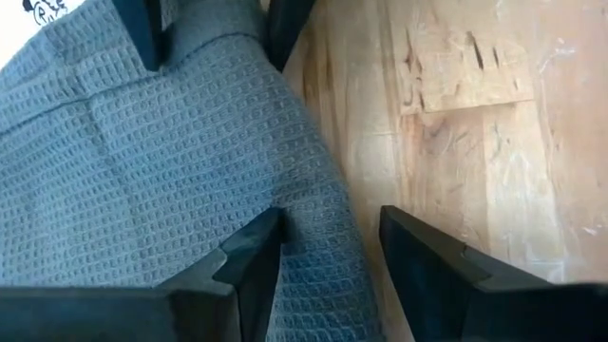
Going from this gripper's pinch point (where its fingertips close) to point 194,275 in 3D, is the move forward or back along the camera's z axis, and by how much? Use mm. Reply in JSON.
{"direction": "back", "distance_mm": 49}

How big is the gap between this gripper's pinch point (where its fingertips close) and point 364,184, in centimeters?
2.0

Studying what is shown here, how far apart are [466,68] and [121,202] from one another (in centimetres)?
14.9

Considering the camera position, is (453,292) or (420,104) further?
(420,104)

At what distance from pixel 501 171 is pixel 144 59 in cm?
13.5

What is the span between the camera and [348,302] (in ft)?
0.345

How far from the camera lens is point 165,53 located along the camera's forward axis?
4.82 inches

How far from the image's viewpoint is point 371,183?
116mm

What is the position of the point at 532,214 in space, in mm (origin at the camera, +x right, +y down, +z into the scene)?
(73, 13, 98)

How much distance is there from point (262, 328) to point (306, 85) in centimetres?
9.1

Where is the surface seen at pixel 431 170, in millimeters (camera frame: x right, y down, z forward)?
(44, -1, 107)

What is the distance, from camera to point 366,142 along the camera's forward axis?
0.117 meters

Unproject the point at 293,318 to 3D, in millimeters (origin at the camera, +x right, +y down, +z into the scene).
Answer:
(-4, 52, 109)

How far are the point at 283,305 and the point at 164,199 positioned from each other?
0.067 m

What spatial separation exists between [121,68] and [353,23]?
0.325ft

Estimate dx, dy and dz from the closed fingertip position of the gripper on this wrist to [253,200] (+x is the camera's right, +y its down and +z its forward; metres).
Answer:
(-0.030, -0.008, 0.010)

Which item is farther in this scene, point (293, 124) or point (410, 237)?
point (293, 124)

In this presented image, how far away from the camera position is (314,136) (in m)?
0.114

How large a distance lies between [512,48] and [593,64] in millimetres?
24

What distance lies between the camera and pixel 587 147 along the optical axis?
0.316ft

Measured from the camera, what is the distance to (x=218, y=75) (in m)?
0.119

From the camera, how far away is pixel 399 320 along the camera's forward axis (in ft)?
0.356

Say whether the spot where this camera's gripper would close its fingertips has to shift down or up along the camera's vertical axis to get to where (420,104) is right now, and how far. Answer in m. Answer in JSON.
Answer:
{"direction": "up", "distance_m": 0.043}

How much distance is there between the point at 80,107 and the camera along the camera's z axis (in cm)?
14.0
